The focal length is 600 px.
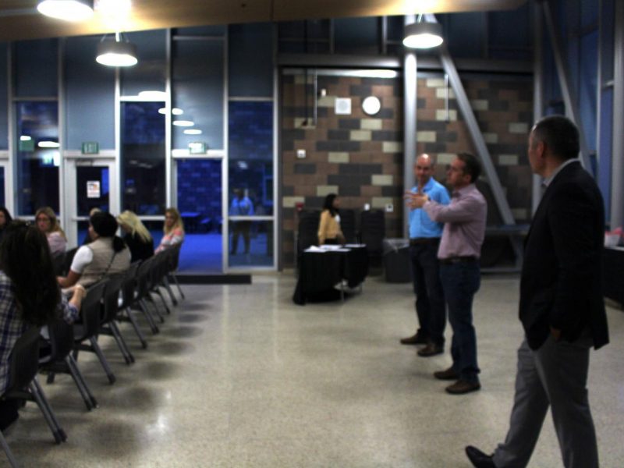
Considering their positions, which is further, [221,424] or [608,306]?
[608,306]

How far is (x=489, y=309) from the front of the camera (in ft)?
24.4

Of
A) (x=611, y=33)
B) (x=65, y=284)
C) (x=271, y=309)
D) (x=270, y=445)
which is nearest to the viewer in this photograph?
(x=270, y=445)

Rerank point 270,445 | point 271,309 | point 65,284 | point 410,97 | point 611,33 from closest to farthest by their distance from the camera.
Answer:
point 270,445, point 65,284, point 271,309, point 611,33, point 410,97

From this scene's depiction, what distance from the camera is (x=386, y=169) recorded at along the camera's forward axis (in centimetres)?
1085

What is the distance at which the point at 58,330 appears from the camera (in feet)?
11.2

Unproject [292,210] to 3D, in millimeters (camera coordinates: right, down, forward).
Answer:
(-342, -412, 10693)

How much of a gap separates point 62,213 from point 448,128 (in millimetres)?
7135

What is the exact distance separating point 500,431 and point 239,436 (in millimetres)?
1500

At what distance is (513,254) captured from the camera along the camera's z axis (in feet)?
36.0

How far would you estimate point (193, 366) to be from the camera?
15.8ft

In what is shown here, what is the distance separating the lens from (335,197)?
8.72m

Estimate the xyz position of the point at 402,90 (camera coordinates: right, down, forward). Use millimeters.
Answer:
(1643, -2588, 10818)

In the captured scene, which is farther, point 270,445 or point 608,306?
point 608,306

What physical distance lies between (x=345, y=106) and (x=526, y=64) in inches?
134

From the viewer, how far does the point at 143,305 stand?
6045 millimetres

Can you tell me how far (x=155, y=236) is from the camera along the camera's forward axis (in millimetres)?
10853

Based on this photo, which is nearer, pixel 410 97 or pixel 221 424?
pixel 221 424

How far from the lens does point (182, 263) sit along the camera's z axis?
11161 millimetres

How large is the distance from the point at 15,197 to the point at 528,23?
999 centimetres

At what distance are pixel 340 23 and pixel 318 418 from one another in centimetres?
883

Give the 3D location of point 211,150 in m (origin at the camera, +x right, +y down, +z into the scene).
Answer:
(-1.80, -1.51, 10.71)

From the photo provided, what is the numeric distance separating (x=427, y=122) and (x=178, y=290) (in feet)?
17.8
